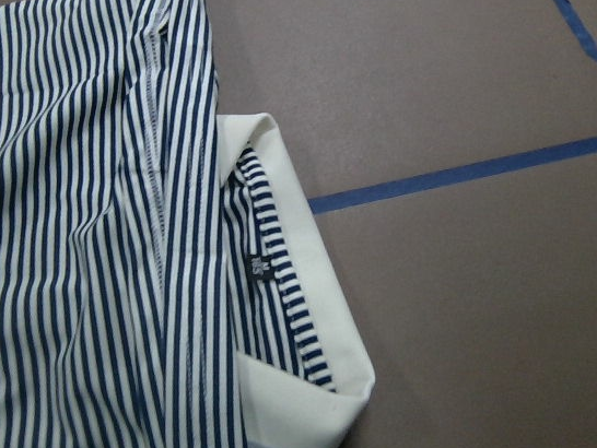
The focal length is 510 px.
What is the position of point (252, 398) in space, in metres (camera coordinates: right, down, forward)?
(-0.021, 0.078, 0.227)

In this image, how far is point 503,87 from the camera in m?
0.321

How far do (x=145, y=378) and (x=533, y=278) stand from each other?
20.4 cm

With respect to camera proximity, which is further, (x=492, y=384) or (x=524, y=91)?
(x=524, y=91)

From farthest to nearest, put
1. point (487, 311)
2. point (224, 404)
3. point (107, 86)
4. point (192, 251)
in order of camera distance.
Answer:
1. point (107, 86)
2. point (487, 311)
3. point (192, 251)
4. point (224, 404)

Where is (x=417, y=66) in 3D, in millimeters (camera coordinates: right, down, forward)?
(76, -101, 325)

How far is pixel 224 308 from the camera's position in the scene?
0.236 metres

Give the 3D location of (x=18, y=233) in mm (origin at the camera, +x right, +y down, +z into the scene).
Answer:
(-147, 5, 261)

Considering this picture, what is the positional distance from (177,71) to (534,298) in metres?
0.228

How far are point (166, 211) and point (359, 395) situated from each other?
12.7cm

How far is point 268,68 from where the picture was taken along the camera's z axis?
12.56 inches

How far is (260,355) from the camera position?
242 millimetres

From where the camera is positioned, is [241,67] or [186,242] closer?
[186,242]

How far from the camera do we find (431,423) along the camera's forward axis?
0.244 metres

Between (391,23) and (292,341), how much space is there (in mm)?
222

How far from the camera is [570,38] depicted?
13.35 inches

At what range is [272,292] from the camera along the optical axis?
0.250 metres

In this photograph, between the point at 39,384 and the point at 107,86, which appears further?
the point at 107,86

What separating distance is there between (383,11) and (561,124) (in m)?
0.135

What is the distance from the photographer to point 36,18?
311 millimetres

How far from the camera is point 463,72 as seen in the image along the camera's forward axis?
0.324 m

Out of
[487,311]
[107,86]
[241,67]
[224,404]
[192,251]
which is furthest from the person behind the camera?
[241,67]

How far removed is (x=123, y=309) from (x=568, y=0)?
0.353 m
